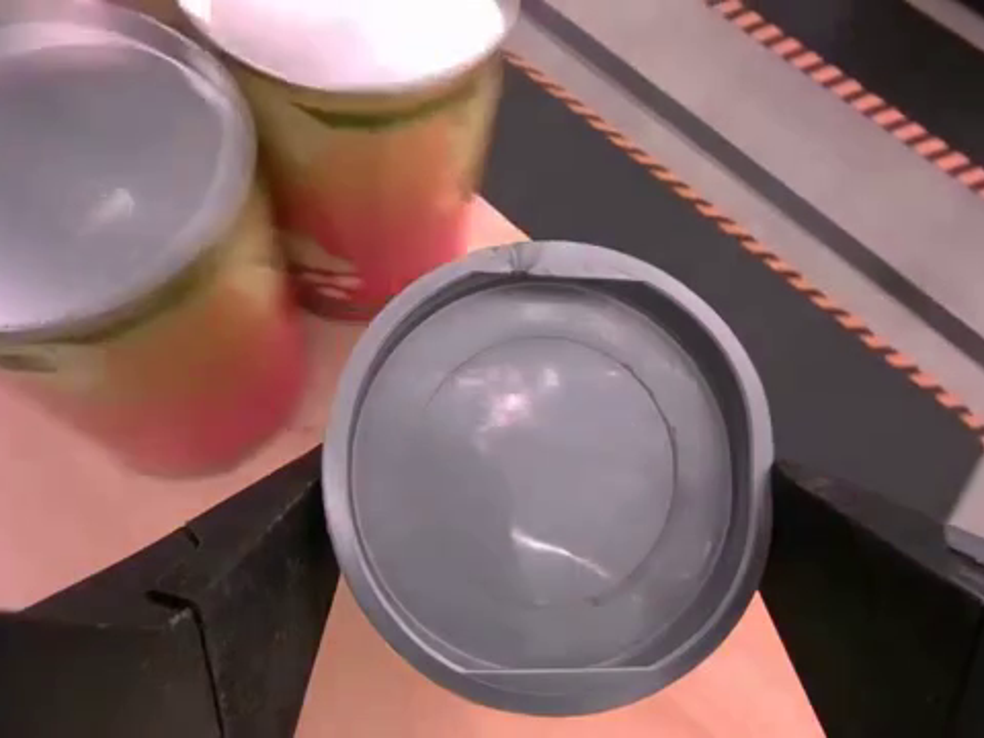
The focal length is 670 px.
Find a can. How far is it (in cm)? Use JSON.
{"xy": [365, 72], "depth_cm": 12.9}
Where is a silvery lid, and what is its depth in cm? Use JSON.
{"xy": [333, 44], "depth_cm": 13.3}
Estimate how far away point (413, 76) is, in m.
0.129
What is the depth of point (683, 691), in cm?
18.8
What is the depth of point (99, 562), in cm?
17.9
